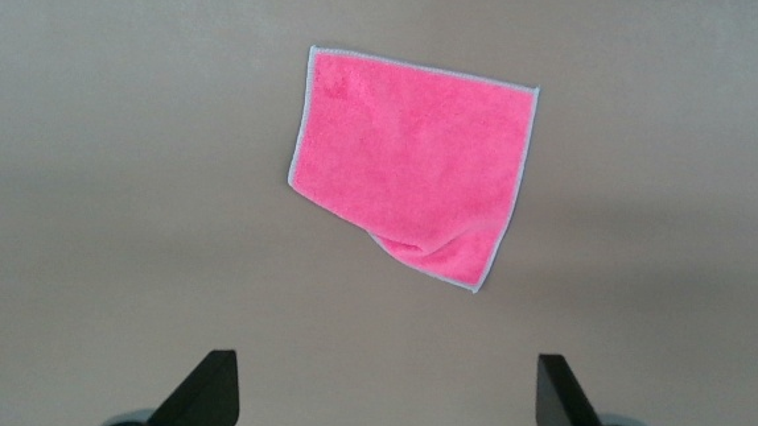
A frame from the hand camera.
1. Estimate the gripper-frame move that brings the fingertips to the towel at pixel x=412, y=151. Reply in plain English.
Looks like 0.0 inches to the right, 1.8 inches up and 15.4 inches forward.
